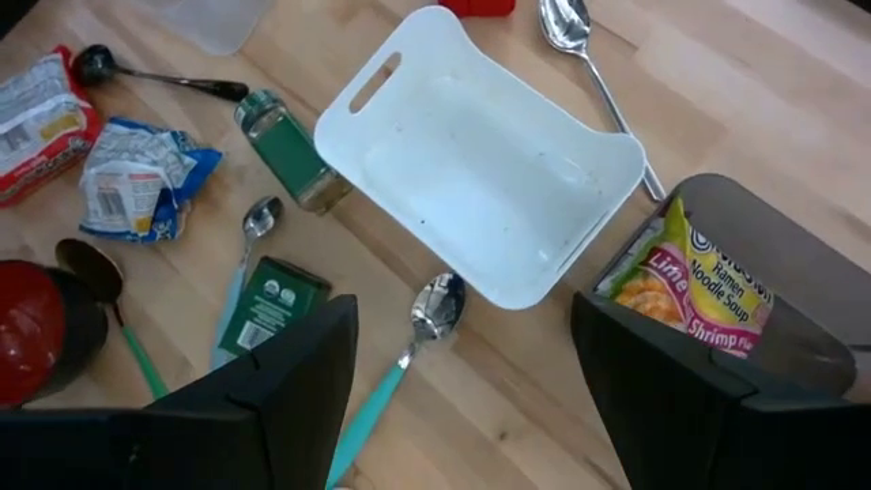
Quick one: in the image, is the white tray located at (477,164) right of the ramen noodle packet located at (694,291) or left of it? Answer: Left
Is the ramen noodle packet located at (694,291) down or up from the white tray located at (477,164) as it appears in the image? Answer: Down
